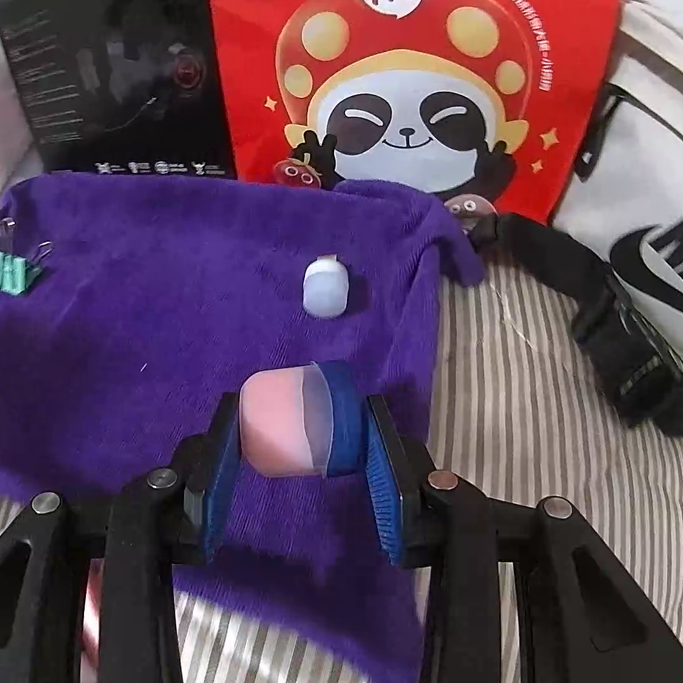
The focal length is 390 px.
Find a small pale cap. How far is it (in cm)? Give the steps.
Location: (325, 287)
Endpoints: (325, 256), (325, 319)
Apparent span = 319 - 256 = 63 px
Real span: about 3.2 cm
Distance from the camera = focal length * real span / apparent span = 390 * 3.2 / 63 = 19.8 cm
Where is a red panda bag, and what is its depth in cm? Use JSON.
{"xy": [410, 39], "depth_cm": 16.6}
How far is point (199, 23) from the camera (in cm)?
19.3
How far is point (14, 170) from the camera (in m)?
0.30
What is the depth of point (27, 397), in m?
0.18
